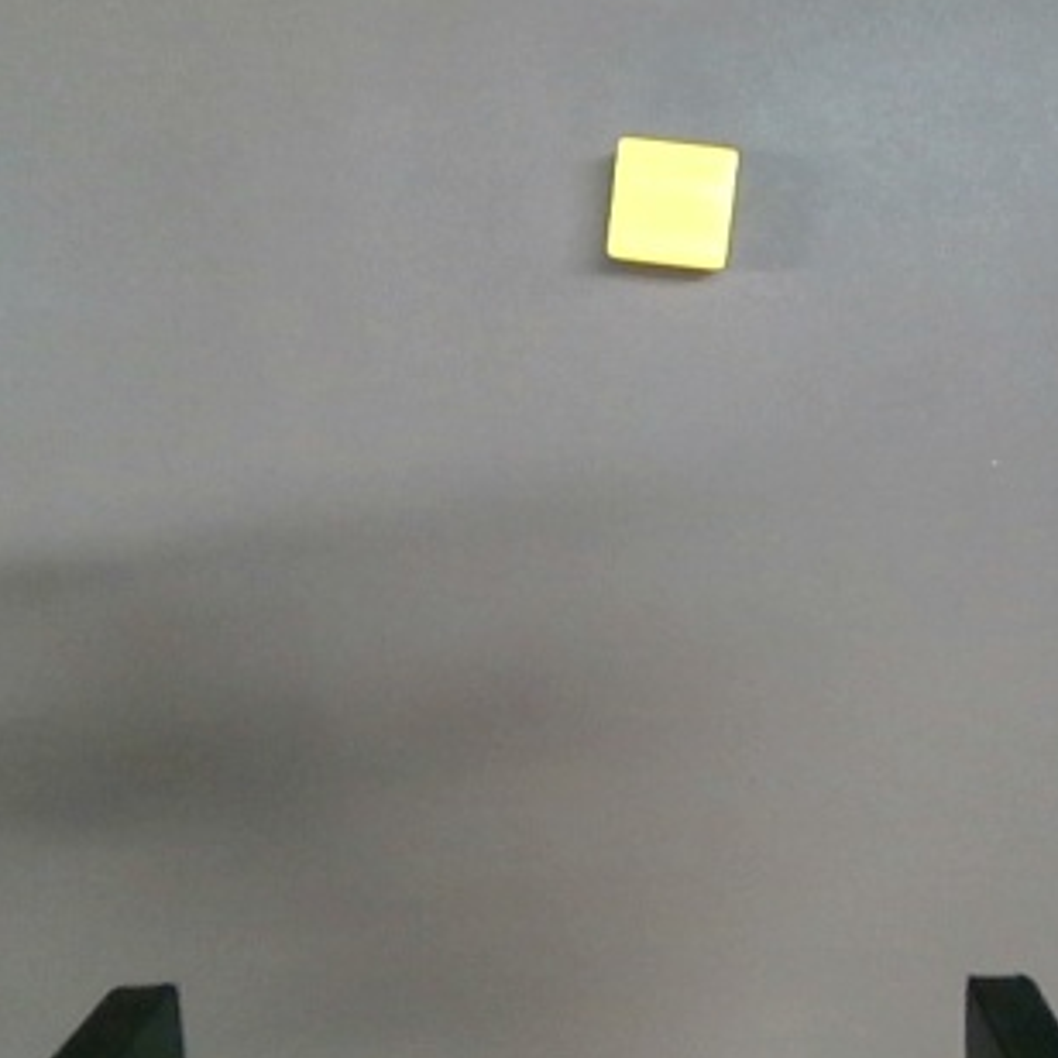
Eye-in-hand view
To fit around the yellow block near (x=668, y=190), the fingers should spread 4.9 centimeters.
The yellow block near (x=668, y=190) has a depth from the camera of 54.7 centimeters.
